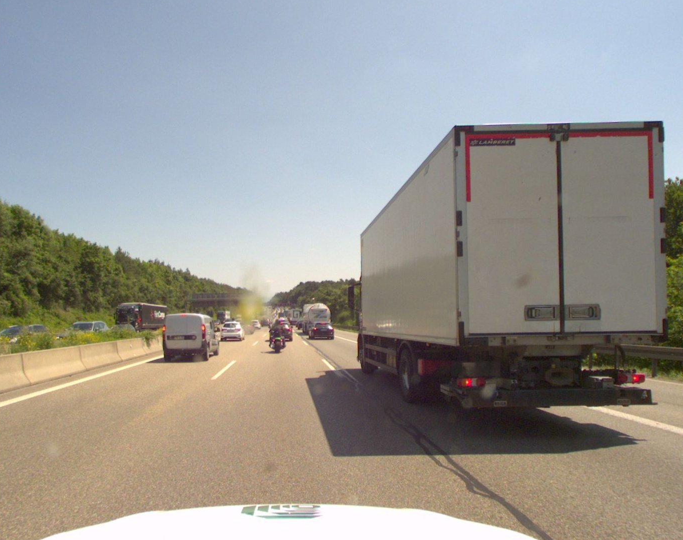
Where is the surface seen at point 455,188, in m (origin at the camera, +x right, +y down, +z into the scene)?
(1.38, -0.97, 6.49)

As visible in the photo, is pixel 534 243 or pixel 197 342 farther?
pixel 197 342

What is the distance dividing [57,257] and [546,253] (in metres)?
83.7

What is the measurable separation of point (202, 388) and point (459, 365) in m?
5.81

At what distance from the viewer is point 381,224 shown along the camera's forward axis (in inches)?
438

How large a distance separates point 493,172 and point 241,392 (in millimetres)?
6916

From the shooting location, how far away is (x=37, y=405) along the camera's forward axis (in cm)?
827

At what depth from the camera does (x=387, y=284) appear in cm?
1051

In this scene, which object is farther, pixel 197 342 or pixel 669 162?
pixel 197 342

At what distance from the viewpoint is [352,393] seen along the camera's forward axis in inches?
397

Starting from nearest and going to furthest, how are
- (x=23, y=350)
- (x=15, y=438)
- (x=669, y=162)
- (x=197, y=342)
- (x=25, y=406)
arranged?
(x=15, y=438) < (x=669, y=162) < (x=25, y=406) < (x=23, y=350) < (x=197, y=342)

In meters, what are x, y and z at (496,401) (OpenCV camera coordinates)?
(1.80, 1.56, 5.94)

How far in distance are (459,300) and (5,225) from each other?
73608mm

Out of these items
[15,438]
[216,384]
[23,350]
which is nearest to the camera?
[15,438]

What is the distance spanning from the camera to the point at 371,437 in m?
6.27

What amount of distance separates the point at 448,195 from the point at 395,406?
3758 mm

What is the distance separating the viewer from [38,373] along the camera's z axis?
1150cm

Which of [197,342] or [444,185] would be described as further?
[197,342]

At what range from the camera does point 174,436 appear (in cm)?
613

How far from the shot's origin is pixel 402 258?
9.11 meters

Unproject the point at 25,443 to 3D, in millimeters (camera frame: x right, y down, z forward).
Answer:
(-4061, 2190, 5557)

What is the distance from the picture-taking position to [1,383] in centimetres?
986

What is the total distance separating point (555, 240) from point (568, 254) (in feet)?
0.74
